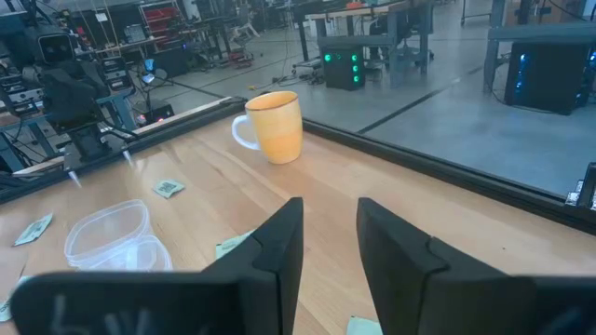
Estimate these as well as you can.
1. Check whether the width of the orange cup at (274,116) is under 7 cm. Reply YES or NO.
NO
